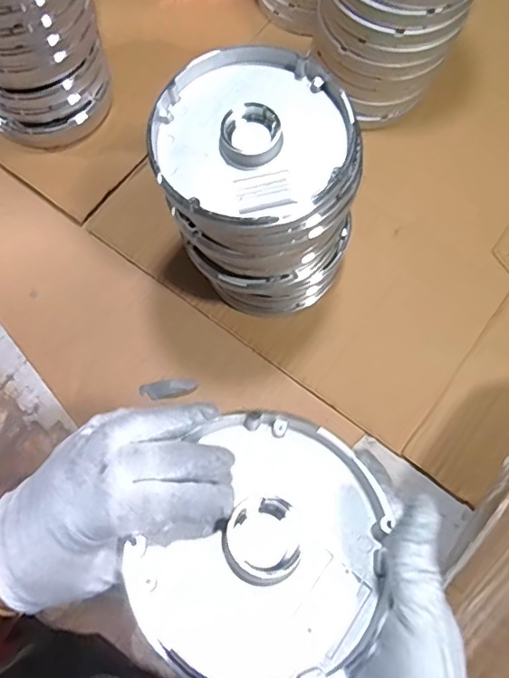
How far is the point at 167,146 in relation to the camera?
35.9 cm

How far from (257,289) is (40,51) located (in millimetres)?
293

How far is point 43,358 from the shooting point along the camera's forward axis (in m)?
0.532

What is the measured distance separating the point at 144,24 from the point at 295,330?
0.411 metres

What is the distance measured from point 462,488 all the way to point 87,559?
34.1 cm

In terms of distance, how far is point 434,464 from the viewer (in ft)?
1.645

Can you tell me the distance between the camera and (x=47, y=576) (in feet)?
0.929

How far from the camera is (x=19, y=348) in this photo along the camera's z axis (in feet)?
1.751

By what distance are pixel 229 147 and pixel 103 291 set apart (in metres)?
0.248

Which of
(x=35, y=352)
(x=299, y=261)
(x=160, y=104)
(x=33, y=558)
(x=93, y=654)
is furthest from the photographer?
(x=35, y=352)

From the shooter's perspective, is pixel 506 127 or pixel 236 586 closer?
pixel 236 586

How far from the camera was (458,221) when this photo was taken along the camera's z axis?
1.803 ft

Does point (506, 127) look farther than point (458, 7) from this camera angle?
Yes

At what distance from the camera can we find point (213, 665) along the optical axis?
46.2cm

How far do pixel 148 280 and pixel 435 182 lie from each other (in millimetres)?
316

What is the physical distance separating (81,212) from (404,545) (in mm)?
451

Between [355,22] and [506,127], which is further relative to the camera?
[506,127]

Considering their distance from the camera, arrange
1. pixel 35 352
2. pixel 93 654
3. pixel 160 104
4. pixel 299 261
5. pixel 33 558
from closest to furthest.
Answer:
pixel 33 558 → pixel 160 104 → pixel 299 261 → pixel 93 654 → pixel 35 352

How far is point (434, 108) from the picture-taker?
57.2cm

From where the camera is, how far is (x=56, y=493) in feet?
0.923

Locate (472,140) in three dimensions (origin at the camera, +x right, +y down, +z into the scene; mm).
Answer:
(236, -216, 568)

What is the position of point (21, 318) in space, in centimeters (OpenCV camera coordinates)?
(-23.5, -2.3, 54.3)

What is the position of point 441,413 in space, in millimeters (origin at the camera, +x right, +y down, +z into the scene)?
(173, 67, 510)
